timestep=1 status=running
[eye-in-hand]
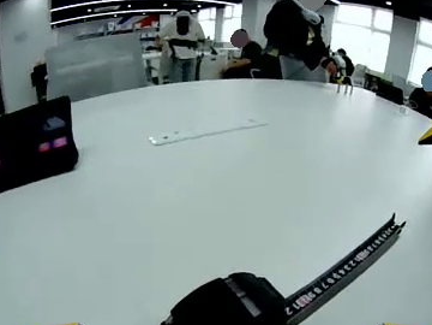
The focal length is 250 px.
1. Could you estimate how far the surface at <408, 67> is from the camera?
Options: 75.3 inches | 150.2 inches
150.2 inches
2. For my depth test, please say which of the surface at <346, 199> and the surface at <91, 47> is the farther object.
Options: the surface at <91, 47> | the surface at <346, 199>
the surface at <91, 47>
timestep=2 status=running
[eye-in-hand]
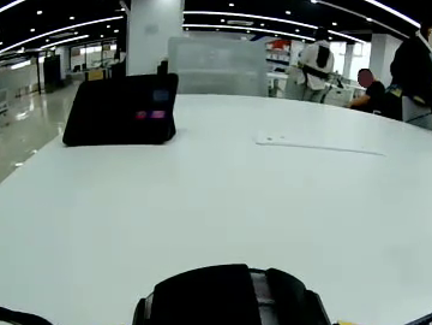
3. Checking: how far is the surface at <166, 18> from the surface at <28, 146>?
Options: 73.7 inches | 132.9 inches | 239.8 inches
132.9 inches
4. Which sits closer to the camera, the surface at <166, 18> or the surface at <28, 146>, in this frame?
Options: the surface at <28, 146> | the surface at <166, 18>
the surface at <28, 146>
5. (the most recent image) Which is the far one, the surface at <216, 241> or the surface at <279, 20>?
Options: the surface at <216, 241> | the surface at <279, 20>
the surface at <279, 20>
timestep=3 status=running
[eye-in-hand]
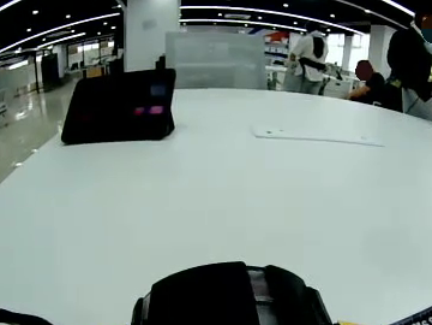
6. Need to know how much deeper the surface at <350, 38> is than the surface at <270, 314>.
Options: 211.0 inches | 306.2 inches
211.0 inches
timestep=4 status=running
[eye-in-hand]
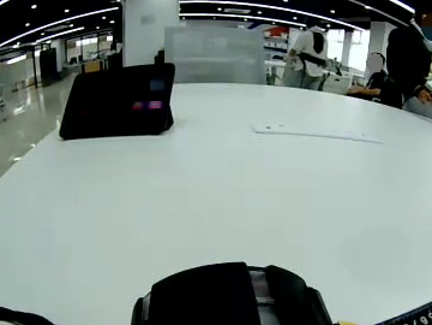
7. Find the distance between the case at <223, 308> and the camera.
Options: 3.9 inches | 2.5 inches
2.5 inches
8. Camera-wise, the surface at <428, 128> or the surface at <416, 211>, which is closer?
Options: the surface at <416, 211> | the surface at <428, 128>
the surface at <416, 211>
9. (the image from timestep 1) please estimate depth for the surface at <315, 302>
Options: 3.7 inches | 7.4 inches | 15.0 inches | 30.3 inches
7.4 inches
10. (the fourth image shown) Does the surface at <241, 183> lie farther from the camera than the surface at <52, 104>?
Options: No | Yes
No
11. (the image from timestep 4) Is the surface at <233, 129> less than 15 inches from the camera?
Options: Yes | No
No
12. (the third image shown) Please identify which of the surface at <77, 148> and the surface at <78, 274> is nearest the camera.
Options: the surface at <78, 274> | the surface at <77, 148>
the surface at <78, 274>
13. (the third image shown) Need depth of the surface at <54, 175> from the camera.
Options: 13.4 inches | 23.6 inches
13.4 inches
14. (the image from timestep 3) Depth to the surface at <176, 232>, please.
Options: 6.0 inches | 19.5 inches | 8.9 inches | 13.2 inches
8.9 inches
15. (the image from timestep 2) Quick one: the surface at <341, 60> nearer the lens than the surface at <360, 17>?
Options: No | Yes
No
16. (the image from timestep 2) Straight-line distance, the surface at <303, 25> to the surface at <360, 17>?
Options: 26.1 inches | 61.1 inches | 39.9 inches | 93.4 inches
61.1 inches
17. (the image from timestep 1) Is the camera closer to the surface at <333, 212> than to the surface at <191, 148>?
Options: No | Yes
Yes
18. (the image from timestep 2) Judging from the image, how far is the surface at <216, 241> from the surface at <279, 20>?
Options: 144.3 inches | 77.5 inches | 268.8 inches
268.8 inches
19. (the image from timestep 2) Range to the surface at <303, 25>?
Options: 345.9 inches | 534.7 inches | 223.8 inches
223.8 inches
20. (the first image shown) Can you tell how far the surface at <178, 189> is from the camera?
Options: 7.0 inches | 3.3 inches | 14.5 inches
14.5 inches
